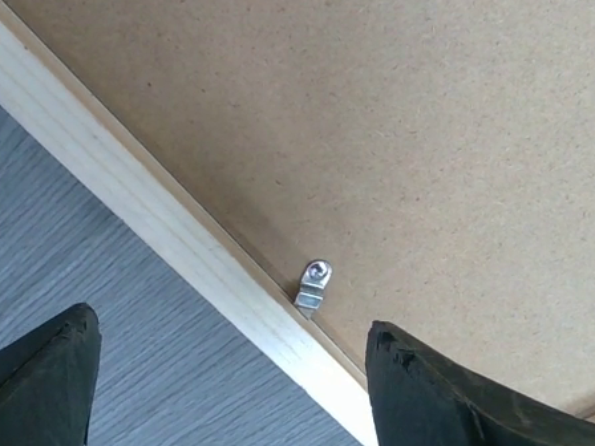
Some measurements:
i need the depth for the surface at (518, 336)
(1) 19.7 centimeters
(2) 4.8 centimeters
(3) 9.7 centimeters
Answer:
1
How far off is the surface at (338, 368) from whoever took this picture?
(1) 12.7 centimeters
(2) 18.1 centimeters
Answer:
2
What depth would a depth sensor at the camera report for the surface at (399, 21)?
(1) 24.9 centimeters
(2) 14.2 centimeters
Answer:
2
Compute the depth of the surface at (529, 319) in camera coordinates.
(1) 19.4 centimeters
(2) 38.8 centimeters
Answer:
1
